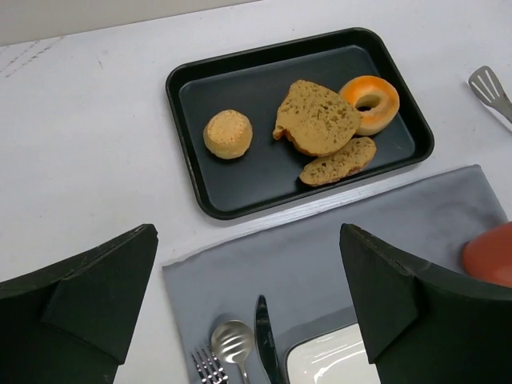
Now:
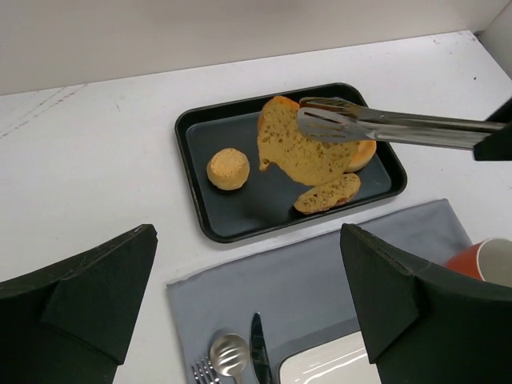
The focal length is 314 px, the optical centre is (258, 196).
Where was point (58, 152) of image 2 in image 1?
[36, 119]
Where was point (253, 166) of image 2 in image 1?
[256, 130]
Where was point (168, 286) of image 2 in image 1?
[164, 267]
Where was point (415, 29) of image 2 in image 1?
out of view
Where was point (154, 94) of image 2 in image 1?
[141, 47]
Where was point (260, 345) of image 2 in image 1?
[266, 330]
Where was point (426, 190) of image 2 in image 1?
[456, 155]
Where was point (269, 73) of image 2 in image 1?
[274, 17]
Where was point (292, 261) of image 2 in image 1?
[301, 238]
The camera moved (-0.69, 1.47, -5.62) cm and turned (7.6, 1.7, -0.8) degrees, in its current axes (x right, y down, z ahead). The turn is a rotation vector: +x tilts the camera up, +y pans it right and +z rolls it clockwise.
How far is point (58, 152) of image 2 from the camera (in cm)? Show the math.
Match in image 1: (36, 119)
Lens distortion: small
Without the rotation = (36, 119) rotated by (-7.6, -1.7, 0.8) degrees = (28, 158)
Parallax in x = 28 − 58 = -30 px
Pixels from centre = 28 − 258 = -230 px
Depth = (focal length × move right − pixels from centre × move ahead) ÷ parallax = (314 × (-0.69) − (-230) × (-5.62)) ÷ (-30) = (-216.66 − 1292.6) ÷ (-30) = -1509.26 ÷ (-30) = 50.3 cm
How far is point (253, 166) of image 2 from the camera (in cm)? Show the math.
Match in image 1: (256, 130)
Lens distortion: small
Without the rotation = (256, 130) rotated by (-7.6, -1.7, 0.8) degrees = (247, 172)
Parallax in x = 247 − 253 = -6 px, too small to triangulate
Estimated depth ≈ 51.3 cm
